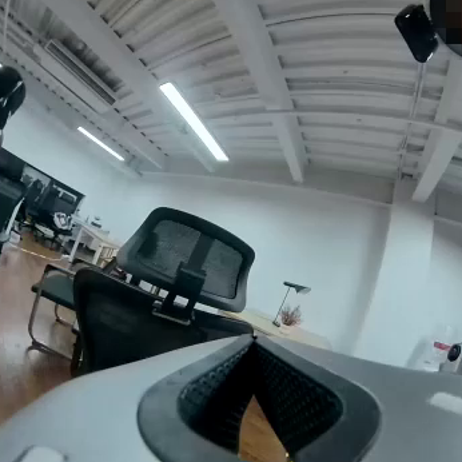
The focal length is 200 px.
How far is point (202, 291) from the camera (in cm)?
44.8
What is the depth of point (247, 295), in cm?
272.3
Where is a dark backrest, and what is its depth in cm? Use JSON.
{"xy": [174, 241], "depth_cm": 44.5}
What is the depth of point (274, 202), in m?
2.986
